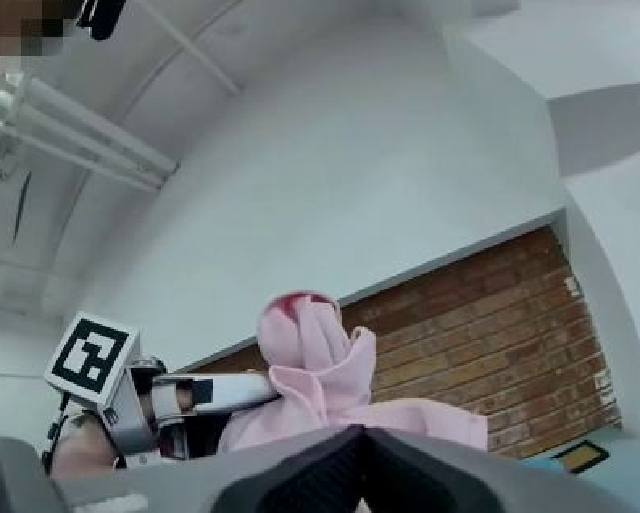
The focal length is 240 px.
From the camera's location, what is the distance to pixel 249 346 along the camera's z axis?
1.022 meters

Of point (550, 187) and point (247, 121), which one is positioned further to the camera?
point (247, 121)

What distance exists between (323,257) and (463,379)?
1.956 feet

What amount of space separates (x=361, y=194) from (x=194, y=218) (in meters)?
0.963

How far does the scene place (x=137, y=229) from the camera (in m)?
1.760

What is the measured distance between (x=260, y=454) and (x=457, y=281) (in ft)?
2.561

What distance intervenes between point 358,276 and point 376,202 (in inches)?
9.89

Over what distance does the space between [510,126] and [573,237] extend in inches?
15.38

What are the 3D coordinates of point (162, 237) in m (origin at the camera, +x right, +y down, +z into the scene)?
(-0.998, -0.145, 1.475)

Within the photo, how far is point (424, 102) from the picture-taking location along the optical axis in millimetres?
830

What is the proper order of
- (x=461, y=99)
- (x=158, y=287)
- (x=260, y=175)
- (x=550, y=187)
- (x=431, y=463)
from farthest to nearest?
1. (x=158, y=287)
2. (x=260, y=175)
3. (x=461, y=99)
4. (x=550, y=187)
5. (x=431, y=463)

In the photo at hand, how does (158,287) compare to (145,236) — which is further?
(145,236)

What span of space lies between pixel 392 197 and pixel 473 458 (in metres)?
0.773

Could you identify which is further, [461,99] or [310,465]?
[461,99]

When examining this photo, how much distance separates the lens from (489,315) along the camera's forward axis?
2.025 ft

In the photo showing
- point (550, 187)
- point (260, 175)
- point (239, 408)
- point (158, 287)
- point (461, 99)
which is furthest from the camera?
point (158, 287)

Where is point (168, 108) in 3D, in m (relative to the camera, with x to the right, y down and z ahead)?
(-1.073, -1.060, 1.554)

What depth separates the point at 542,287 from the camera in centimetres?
55.9

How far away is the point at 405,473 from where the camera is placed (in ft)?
0.188

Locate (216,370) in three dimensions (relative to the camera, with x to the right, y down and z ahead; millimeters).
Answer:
(-521, 532, 1087)

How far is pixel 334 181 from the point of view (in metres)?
0.898

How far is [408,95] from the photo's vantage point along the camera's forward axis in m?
0.874

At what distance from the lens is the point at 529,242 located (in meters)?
0.619
